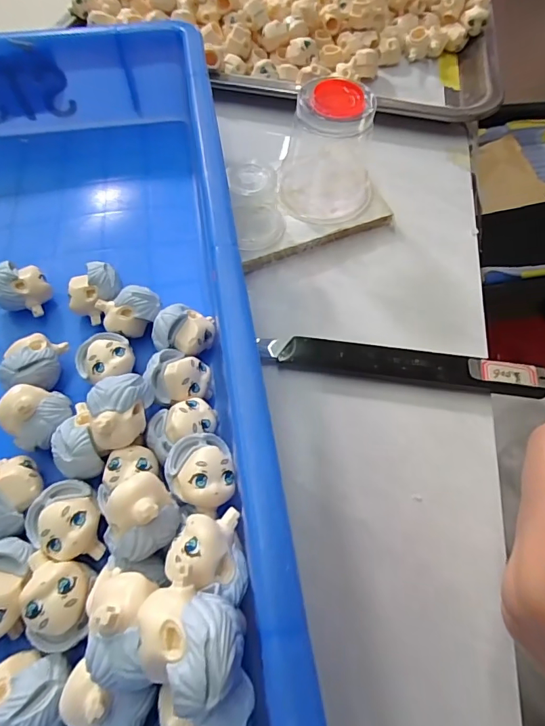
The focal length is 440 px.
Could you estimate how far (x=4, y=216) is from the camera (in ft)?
0.81

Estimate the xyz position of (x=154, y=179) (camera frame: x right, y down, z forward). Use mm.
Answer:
(-75, -116, 264)

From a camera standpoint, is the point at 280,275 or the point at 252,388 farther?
the point at 280,275

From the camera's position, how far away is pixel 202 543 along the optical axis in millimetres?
139

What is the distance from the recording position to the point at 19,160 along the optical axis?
0.27 meters

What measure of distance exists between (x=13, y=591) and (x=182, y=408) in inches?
3.05

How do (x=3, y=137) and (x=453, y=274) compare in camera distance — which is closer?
(x=453, y=274)

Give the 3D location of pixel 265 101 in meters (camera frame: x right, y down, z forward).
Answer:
(-0.005, -0.193, 0.300)

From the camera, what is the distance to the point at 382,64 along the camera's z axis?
33.0cm

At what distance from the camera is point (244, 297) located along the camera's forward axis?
0.16 metres

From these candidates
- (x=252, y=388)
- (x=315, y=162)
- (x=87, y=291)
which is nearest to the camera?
(x=252, y=388)

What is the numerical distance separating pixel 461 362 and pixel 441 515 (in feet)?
0.22

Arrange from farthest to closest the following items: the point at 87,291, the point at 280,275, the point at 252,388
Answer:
the point at 280,275, the point at 87,291, the point at 252,388

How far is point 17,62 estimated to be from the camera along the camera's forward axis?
0.24 m

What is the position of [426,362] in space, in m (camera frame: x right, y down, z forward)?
(0.072, -0.002, 0.212)

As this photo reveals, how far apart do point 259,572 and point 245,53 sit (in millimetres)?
338

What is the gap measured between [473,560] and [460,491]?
0.02m

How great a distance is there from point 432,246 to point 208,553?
0.20 m

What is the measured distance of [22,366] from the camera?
7.23 inches

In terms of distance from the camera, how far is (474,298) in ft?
0.78

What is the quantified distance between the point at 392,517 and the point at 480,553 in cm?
3.5

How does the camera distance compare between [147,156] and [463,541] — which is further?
[147,156]

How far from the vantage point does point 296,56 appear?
0.29m
